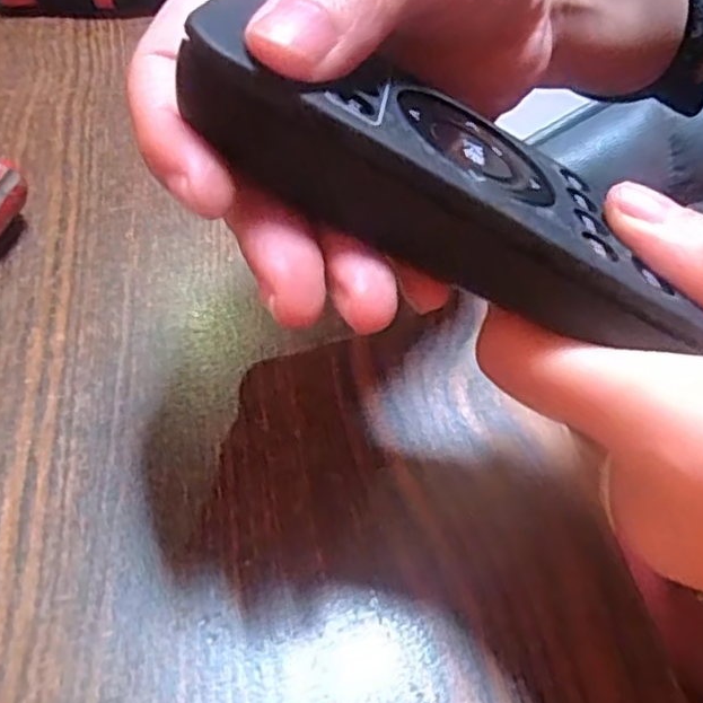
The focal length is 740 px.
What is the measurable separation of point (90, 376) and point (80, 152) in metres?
0.093

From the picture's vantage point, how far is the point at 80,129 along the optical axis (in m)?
0.255

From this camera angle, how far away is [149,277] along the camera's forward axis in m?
0.220

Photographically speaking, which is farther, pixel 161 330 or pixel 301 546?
pixel 161 330

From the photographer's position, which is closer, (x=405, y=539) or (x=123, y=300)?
(x=405, y=539)

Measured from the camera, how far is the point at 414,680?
16.6 cm

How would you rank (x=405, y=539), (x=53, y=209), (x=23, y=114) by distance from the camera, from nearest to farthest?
(x=405, y=539) < (x=53, y=209) < (x=23, y=114)

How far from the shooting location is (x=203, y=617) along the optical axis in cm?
16.8

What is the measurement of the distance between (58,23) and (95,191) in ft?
0.354

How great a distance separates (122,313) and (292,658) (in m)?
0.102

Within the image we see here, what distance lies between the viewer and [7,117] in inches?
10.02

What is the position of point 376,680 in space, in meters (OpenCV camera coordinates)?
(0.005, 0.066, 0.165)

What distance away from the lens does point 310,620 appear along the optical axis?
0.170m

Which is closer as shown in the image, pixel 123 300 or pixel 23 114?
pixel 123 300

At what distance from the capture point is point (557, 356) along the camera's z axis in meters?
0.130

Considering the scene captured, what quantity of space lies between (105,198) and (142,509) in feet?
0.354

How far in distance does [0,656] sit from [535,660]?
0.363 ft

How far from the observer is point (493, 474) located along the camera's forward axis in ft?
0.644

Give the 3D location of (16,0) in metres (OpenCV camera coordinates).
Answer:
(-0.141, -0.147, 0.289)

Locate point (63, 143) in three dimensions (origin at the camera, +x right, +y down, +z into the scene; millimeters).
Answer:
(-101, -73, 250)

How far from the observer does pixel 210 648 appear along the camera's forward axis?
0.541 ft

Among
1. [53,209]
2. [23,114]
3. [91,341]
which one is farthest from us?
[23,114]
